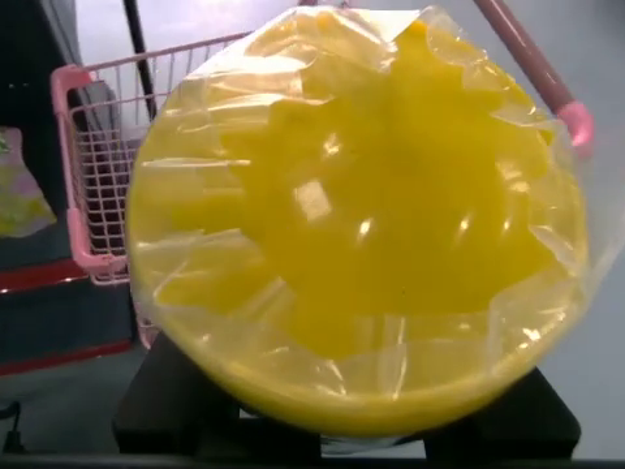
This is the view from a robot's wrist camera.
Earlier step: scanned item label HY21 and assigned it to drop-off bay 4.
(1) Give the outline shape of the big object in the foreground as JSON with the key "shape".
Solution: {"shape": "round"}
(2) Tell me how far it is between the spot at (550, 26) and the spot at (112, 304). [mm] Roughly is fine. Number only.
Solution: 2510
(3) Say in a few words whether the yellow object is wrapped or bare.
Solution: wrapped in clear plastic
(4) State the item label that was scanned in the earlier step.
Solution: HY21
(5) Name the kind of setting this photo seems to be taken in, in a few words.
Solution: indoors, likely a store
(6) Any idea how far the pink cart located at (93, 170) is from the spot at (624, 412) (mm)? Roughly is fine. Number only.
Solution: 1684
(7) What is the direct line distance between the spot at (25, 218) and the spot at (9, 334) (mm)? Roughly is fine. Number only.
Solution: 493
